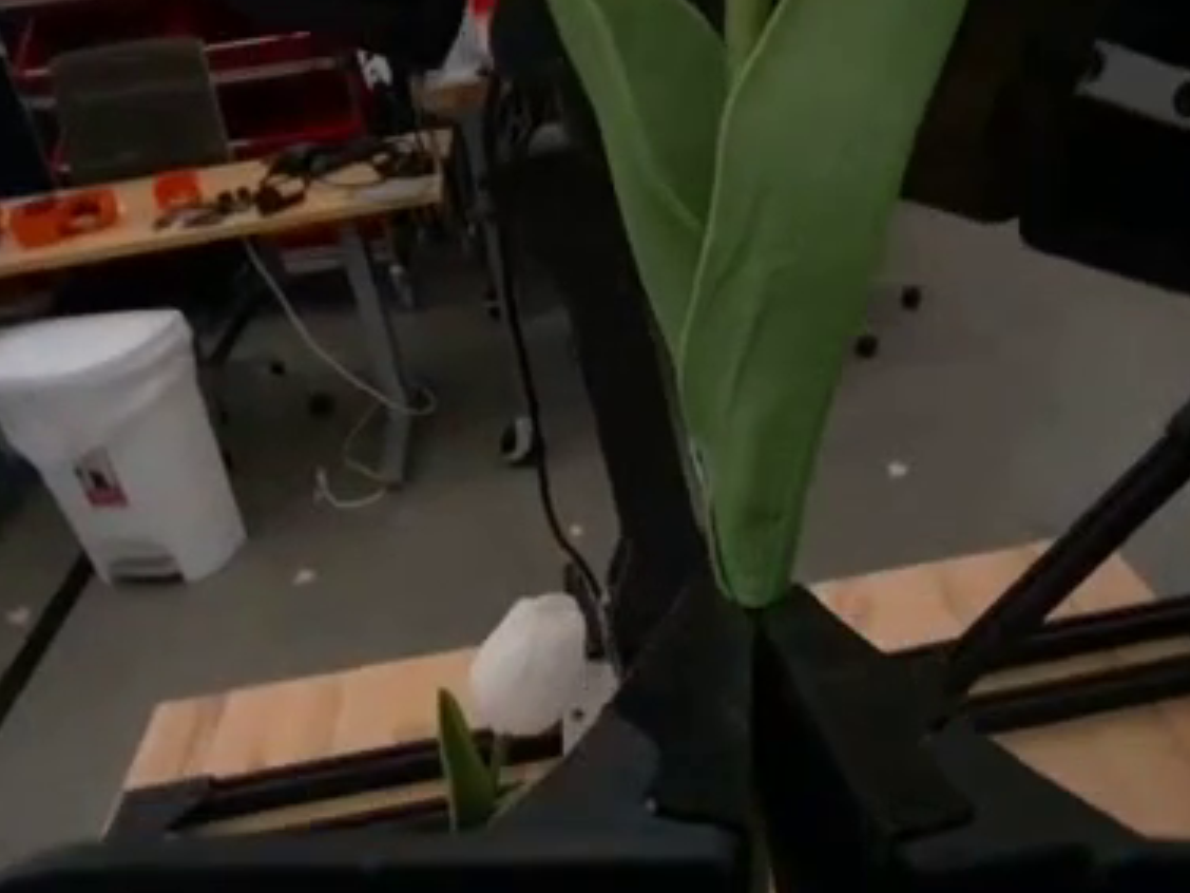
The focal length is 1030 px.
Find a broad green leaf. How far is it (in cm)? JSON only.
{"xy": [837, 80], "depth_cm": 9.8}
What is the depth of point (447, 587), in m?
2.34
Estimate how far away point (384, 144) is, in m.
2.81
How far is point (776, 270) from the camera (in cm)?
10.0
